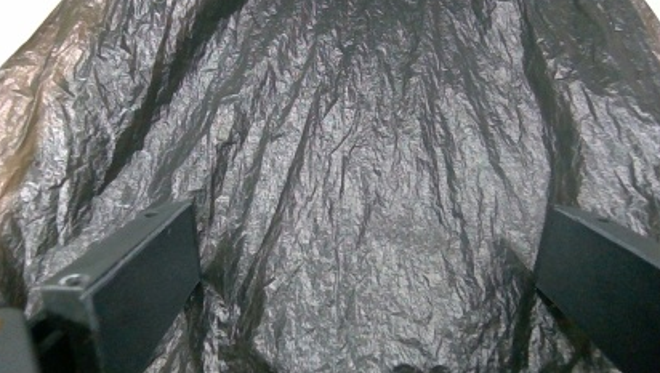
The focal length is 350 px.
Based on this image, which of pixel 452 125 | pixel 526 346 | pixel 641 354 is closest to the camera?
pixel 641 354

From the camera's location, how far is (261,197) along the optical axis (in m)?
0.116

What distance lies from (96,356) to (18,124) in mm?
115

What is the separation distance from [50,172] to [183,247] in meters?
0.074

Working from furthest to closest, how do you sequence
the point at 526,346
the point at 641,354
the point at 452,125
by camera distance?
the point at 452,125
the point at 526,346
the point at 641,354

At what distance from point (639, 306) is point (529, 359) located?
0.138 feet

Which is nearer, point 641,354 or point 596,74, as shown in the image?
point 641,354

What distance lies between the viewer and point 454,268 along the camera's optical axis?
0.108 m

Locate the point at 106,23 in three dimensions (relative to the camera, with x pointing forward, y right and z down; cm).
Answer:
(14.6, -9.4, -6.9)

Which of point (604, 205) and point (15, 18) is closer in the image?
point (604, 205)

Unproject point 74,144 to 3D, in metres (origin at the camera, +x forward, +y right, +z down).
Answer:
(0.121, -0.089, -0.015)

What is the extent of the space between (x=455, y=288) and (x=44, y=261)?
0.120 m

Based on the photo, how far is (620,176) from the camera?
0.114 m

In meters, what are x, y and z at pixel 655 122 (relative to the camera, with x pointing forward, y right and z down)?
(0.124, 0.117, -0.023)

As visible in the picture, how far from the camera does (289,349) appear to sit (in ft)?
0.318

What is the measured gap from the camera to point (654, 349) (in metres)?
0.060

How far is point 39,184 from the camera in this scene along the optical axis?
0.115 metres

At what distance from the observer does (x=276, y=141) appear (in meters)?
0.125

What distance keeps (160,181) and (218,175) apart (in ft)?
0.066

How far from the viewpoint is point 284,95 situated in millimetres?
135

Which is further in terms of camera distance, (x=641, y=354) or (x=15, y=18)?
(x=15, y=18)

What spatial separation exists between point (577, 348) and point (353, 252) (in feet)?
0.202

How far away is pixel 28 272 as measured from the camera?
3.59 inches
